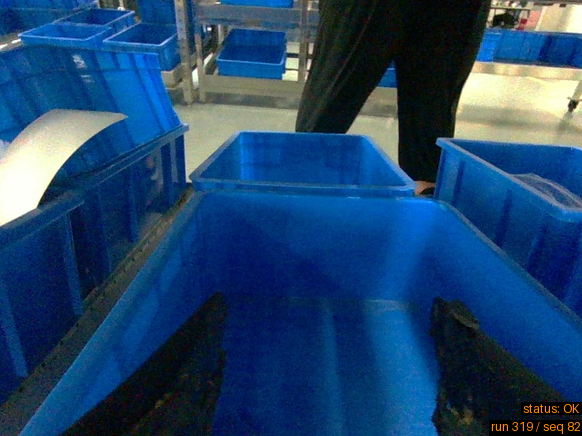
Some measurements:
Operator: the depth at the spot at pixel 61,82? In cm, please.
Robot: 47
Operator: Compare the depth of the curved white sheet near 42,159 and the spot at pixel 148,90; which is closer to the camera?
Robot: curved white sheet near 42,159
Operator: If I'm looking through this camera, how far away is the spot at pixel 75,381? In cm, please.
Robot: 18
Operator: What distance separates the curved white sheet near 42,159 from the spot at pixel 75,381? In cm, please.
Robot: 30
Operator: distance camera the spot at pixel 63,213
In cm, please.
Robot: 39
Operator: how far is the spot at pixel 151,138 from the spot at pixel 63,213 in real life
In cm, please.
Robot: 32
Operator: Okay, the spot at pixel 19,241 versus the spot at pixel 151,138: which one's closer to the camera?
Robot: spot at pixel 19,241
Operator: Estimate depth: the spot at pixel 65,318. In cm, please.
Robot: 43
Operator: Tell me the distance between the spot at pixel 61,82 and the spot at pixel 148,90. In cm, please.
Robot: 25
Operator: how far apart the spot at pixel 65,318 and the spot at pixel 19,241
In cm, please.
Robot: 13
